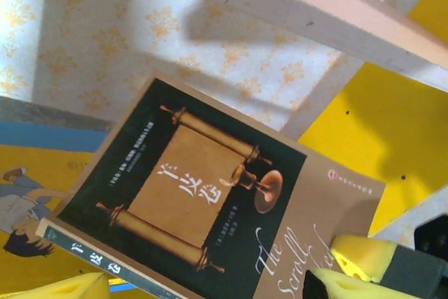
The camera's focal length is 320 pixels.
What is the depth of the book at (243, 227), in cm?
22.1
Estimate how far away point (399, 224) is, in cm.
70.7
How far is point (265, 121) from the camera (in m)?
0.741
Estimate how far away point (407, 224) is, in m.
0.690
